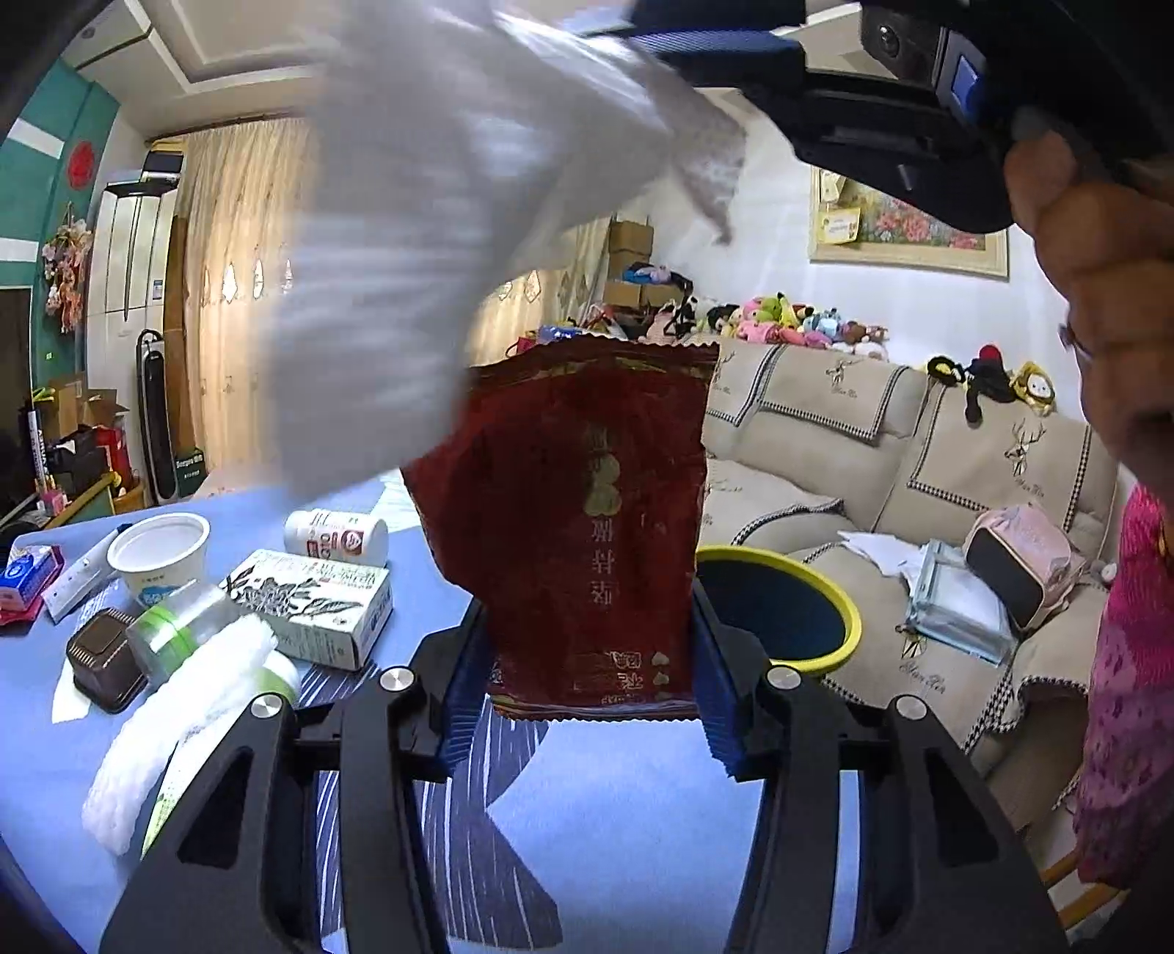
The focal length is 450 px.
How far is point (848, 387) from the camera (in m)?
1.469
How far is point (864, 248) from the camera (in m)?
1.495
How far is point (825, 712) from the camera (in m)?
0.064
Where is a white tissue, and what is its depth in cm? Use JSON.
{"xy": [226, 657], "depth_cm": 14.5}
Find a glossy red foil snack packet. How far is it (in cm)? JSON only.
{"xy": [560, 501], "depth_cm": 9.9}
